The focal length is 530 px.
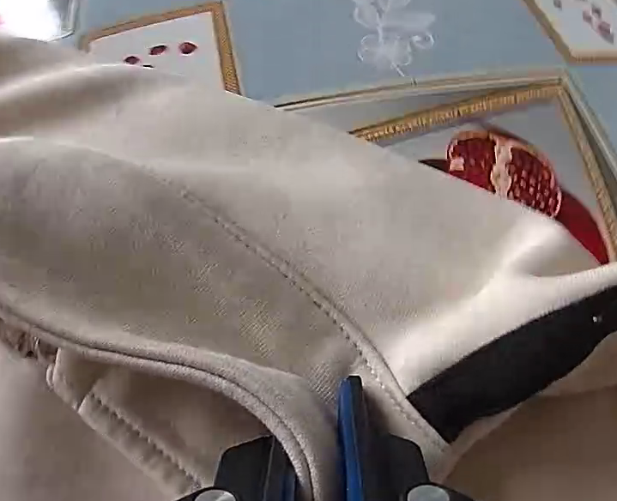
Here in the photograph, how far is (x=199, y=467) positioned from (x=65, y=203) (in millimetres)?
74

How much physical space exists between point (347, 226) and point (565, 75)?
5.65 inches

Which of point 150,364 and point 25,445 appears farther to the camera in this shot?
point 25,445

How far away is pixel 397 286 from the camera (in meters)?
0.125

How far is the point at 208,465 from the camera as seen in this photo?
0.393 feet

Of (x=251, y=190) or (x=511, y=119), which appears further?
(x=511, y=119)

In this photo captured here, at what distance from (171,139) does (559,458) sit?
13.8 cm

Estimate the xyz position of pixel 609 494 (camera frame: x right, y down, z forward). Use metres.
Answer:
(0.081, 0.065, 0.115)

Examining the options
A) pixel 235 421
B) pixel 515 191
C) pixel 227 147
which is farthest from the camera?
pixel 515 191

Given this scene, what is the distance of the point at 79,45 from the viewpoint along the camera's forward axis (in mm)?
211

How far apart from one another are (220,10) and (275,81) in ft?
0.178

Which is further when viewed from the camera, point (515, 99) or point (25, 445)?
point (515, 99)

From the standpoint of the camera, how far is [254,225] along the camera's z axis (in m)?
0.130

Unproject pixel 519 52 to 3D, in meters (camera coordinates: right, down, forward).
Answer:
(0.093, -0.088, 0.209)

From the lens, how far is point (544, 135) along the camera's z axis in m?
0.188

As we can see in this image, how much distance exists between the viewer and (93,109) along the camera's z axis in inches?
5.96

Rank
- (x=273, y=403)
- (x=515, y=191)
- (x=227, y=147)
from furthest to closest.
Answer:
(x=515, y=191) → (x=227, y=147) → (x=273, y=403)

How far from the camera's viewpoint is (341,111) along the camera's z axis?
0.192 metres

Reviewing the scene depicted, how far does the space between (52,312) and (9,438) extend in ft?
0.170

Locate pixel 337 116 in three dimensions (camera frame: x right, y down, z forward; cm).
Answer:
(1.1, -5.0, 19.1)

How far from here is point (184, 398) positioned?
0.123 m

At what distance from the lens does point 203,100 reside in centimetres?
15.2

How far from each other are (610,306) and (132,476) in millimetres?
125
